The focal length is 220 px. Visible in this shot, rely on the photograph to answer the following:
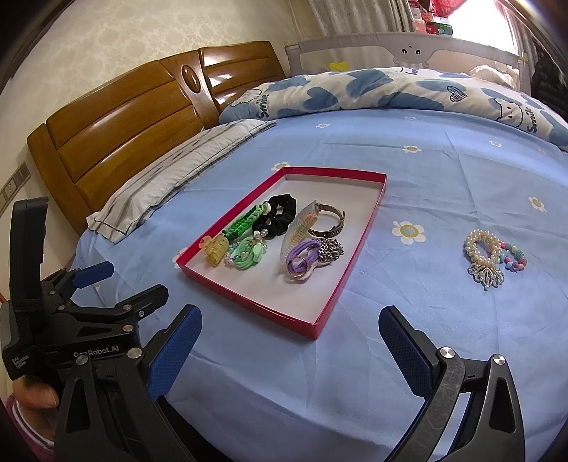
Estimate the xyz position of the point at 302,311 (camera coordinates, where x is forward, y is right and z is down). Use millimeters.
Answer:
(212, 14, 67)

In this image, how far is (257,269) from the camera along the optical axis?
0.269 metres

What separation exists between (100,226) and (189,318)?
663 millimetres

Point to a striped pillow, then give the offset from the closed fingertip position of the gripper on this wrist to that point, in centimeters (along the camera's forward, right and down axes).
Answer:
(178, 171), offset (44.7, -33.6, -25.8)

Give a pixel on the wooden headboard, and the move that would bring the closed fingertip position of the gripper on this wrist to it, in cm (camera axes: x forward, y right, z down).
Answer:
(124,128), offset (52.5, -72.0, -54.4)

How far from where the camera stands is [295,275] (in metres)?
0.238

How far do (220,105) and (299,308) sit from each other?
126.3cm

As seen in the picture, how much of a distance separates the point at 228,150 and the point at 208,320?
2.085ft

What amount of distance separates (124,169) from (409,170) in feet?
3.335

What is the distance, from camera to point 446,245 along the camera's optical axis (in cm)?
22.2

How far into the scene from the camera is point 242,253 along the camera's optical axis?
27.5 cm

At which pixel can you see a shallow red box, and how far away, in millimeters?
(337, 266), 243 millimeters

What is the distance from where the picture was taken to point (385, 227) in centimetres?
27.1

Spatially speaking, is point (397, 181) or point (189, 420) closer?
point (189, 420)

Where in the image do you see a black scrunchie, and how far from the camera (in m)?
(284, 210), 0.327 m

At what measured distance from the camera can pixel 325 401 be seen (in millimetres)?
139

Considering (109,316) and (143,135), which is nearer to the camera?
(109,316)

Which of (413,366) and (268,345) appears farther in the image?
(268,345)

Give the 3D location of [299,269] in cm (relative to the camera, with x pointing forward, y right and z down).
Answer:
(23.9, 1.1, 2.7)

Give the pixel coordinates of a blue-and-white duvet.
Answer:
(391, 89)

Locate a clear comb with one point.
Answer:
(302, 222)

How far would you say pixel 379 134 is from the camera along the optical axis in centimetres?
52.0

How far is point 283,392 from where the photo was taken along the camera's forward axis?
0.151 meters
